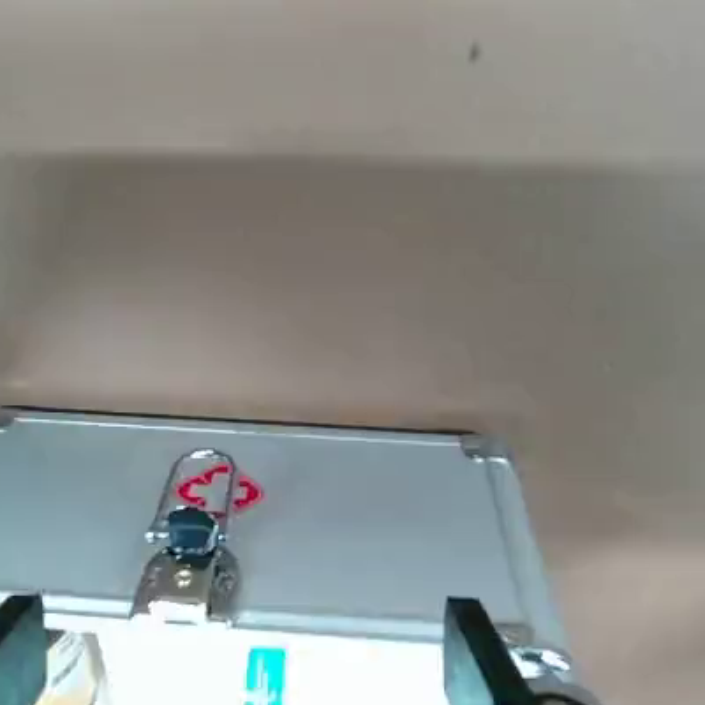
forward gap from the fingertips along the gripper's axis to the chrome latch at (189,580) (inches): 2.5
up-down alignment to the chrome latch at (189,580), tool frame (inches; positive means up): -0.8
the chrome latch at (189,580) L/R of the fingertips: left
